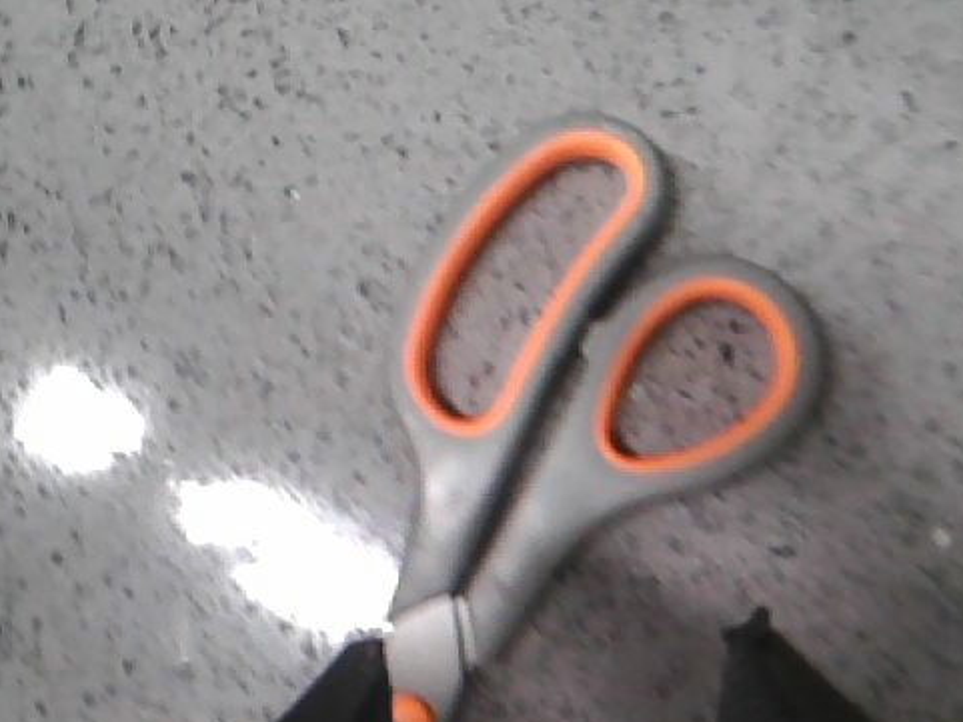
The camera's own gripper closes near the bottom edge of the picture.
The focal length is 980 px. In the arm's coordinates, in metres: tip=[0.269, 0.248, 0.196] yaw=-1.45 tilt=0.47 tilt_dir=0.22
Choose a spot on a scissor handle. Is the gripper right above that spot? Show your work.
Scissor handle: pixel (469, 453)
Where the gripper would land: (587, 644)
Offset right in the image: about -0.022 m
Offset up in the image: about 0.038 m
Image right, in the arm's axes = (cos(yaw), sin(yaw)) = (cos(-1.45), sin(-1.45)) = (0.121, -0.993)
Image up, in the arm's axes = (-sin(yaw), cos(yaw)) = (0.993, 0.121)
Move = offset right * image right + offset up * image up = -0.022 * (0.121, -0.993) + 0.038 * (0.993, 0.121) = (0.035, 0.026) m
New position = tip + move = (0.269, 0.248) + (0.035, 0.026) = (0.304, 0.274) m
Length of the move = sqrt(0.035^2 + 0.026^2) = 0.044 m
Lined up (within 0.02 m)? 0.044 >= 0.02, so no
